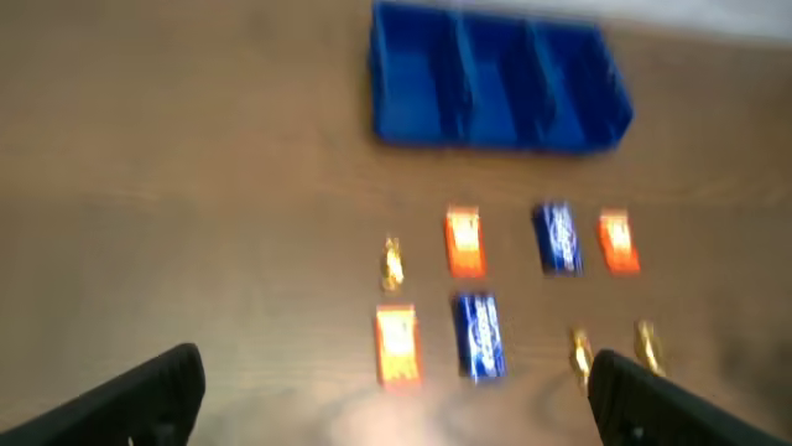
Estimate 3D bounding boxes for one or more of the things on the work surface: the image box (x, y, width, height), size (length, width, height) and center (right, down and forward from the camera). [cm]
blue snack packet: [453, 294, 53, 88], [7.9, 4.1, 1.6], [8.0, 11.1, 39.2] cm
blue snack packet: [533, 203, 50, 72], [7.6, 4.3, 2.7], [18.4, 1.8, 45.5] cm

